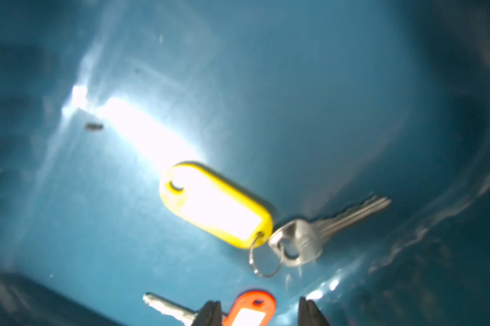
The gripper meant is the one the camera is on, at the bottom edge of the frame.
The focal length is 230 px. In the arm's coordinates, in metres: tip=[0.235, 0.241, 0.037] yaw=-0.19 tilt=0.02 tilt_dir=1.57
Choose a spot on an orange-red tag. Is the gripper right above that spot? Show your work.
Orange-red tag: at (252, 311)
Spot straight below the gripper: (262, 273)
Gap right in the picture ≈ -0.005 m
Gap up in the picture ≈ -0.024 m
Picture right, in the arm's axes = (cos(yaw), sin(yaw)) = (cos(-0.19), sin(-0.19)) = (0.982, -0.189)
Picture up, in the arm's axes = (-sin(yaw), cos(yaw)) = (0.189, 0.982)
Move = gap right × picture right + gap up × picture up = -0.005 × (0.982, -0.189) + (-0.024) × (0.189, 0.982) = (-0.009, -0.023) m
New position = tip + move = (0.235, 0.241) + (-0.009, -0.023) = (0.226, 0.218) m
Distance to move = √((-0.009)² + (-0.023)²) = 0.025 m
Lined up (within 0.02 m)? 0.025 ≥ 0.02, so no
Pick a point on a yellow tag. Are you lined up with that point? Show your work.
Yellow tag: at (195, 193)
Spot straight below the gripper: (262, 273)
Gap right in the picture ≈ -0.027 m
Gap up in the picture ≈ 0.042 m
Picture right, in the arm's axes = (cos(yaw), sin(yaw)) = (cos(-0.19), sin(-0.19)) = (0.982, -0.189)
Picture up, in the arm's axes = (-sin(yaw), cos(yaw)) = (0.189, 0.982)
Move = gap right × picture right + gap up × picture up = -0.027 × (0.982, -0.189) + 0.042 × (0.189, 0.982) = (-0.019, 0.046) m
New position = tip + move = (0.235, 0.241) + (-0.019, 0.046) = (0.216, 0.287) m
Distance to move = √((-0.019)² + 0.046²) = 0.050 m
Lined up (within 0.02 m)? 0.050 ≥ 0.02, so no
